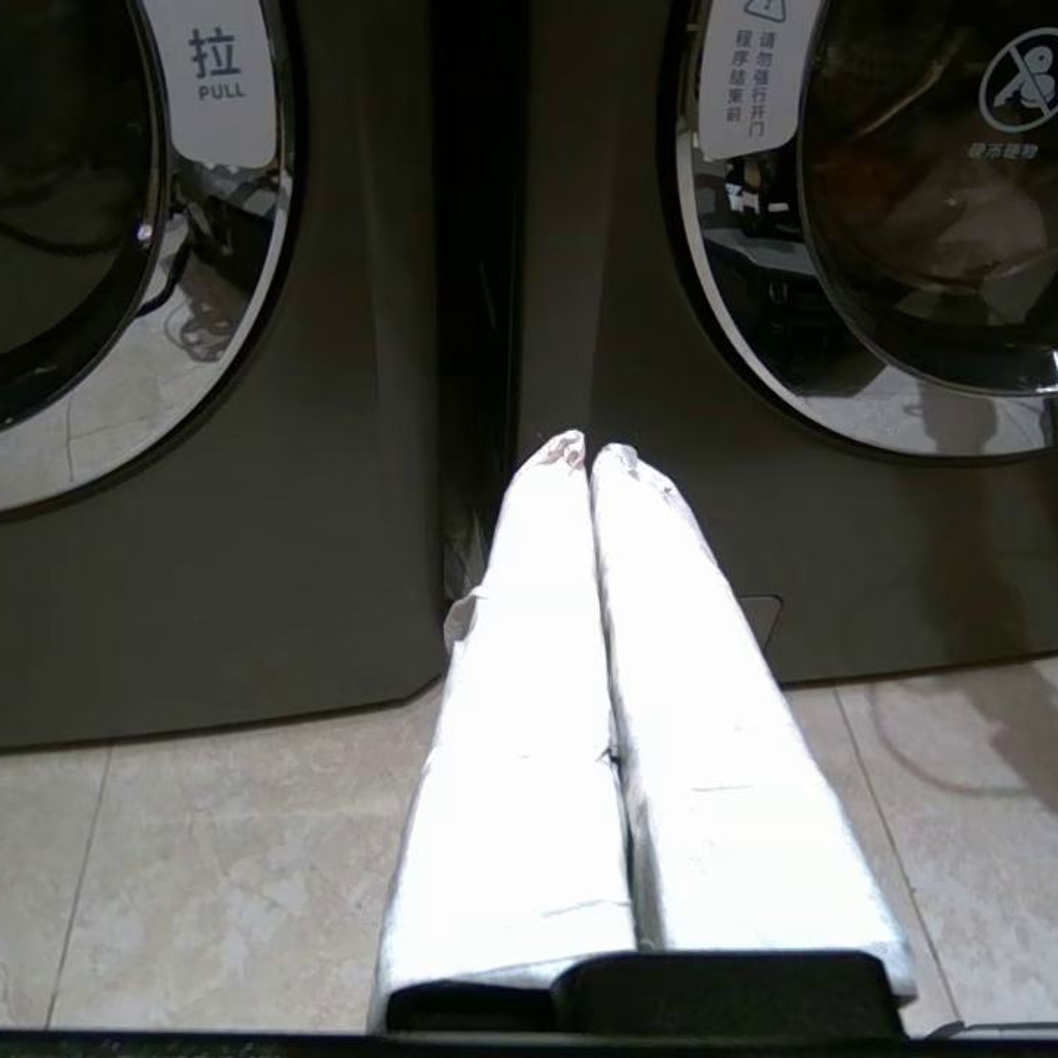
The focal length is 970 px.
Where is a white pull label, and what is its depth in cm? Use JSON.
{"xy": [770, 63], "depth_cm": 49.9}
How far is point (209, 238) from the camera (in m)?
0.54
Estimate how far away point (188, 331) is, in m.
0.57
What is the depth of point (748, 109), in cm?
51.4
